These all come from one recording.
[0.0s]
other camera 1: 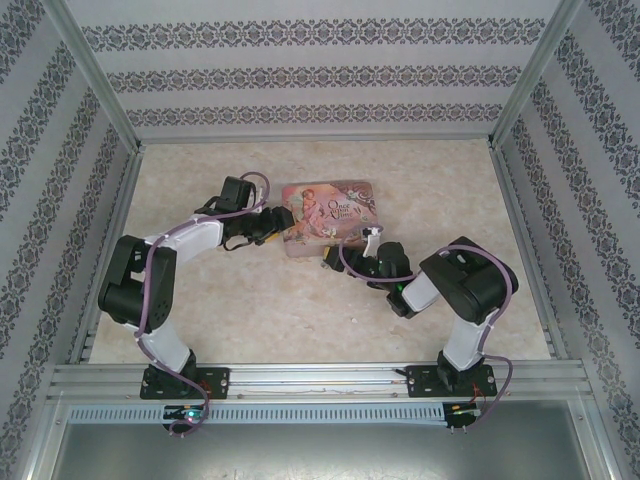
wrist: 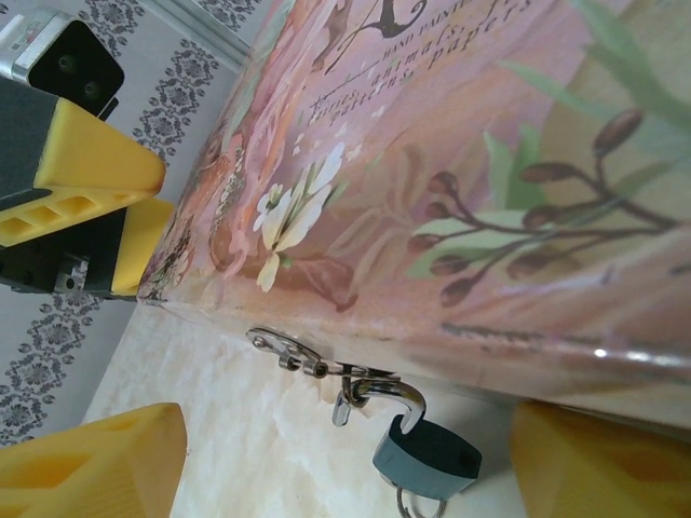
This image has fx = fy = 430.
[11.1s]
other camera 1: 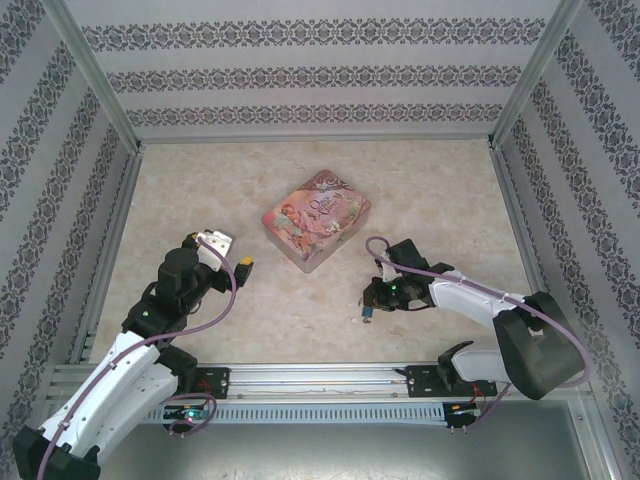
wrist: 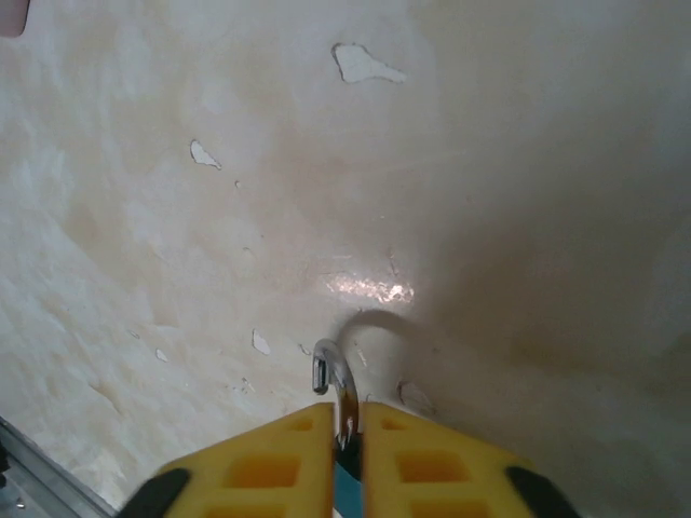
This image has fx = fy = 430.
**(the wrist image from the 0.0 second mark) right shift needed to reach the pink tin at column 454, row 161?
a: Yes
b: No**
a

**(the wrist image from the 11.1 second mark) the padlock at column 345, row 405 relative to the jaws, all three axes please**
left by 1 mm, up by 2 mm and forward by 4 mm

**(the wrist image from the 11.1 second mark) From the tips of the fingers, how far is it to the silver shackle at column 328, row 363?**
16 mm

